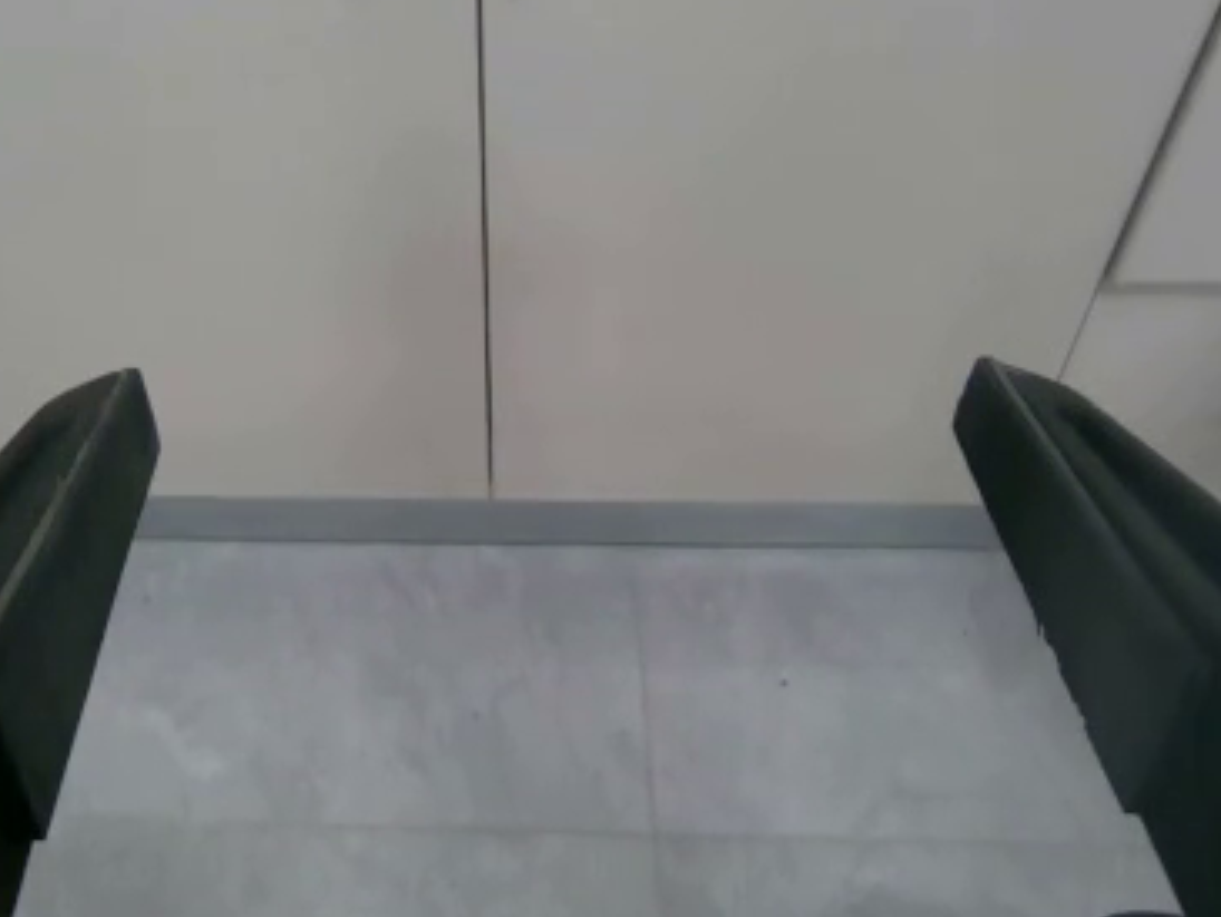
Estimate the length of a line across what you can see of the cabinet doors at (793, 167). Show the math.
Physical size ~ 41.3 cm
Opposite edges: (490, 167), (1145, 167)
Size in pixels = 1145 - 490 = 655 px
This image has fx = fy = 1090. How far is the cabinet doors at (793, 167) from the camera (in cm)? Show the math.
Distance = focal length * physical size / size in pixels = 1090 * 41.3 / 655 = 68.7 cm
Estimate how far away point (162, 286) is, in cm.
77.3
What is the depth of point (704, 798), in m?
0.825
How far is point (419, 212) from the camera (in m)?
0.721
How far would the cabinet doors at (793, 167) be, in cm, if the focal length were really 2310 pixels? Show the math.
Distance = focal length * physical size / size in pixels = 2310 * 41.3 / 655 = 145.7 cm
